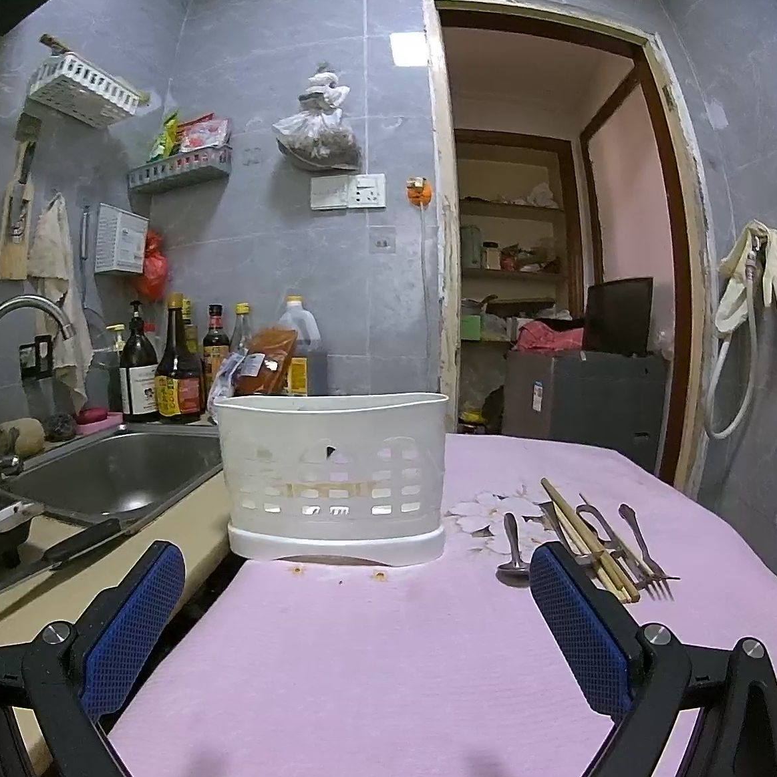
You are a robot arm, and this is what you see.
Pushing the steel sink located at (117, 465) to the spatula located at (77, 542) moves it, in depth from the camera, closer
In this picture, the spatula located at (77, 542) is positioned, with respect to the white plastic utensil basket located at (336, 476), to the left.
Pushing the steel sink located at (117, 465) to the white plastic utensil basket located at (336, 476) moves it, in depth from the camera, closer
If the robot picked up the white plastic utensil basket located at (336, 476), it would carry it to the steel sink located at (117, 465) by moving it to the left in the frame.
